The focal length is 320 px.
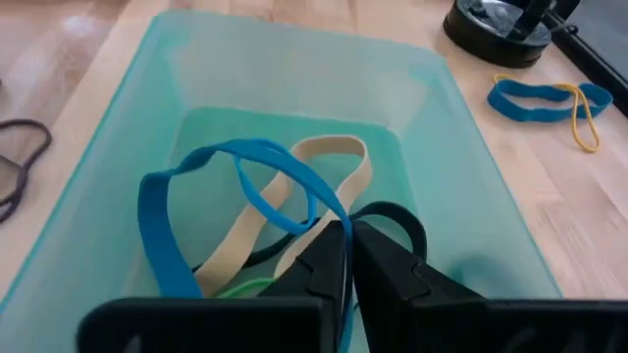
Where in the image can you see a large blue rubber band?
(191, 191)

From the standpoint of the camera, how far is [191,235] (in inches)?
6.91

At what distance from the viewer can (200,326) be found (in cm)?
3.5

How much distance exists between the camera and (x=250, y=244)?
0.542ft

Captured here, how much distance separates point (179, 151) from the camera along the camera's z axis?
0.209 m

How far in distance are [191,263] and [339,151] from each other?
11.4 cm

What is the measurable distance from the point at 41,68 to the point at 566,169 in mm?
430

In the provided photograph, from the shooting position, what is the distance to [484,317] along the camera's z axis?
0.119ft

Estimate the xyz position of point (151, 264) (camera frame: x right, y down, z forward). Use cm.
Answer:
(-8.2, 4.3, 15.8)

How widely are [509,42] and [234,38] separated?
1.046ft

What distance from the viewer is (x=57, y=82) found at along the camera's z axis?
22.6cm

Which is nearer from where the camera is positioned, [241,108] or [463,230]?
[463,230]

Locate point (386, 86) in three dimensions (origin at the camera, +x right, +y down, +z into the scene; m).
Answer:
(0.052, -0.068, 0.234)

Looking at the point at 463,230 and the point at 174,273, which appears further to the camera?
the point at 463,230

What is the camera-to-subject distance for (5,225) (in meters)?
0.161

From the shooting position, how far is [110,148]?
13.7 centimetres

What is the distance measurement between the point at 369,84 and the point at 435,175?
0.081 meters

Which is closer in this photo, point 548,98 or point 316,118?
point 316,118
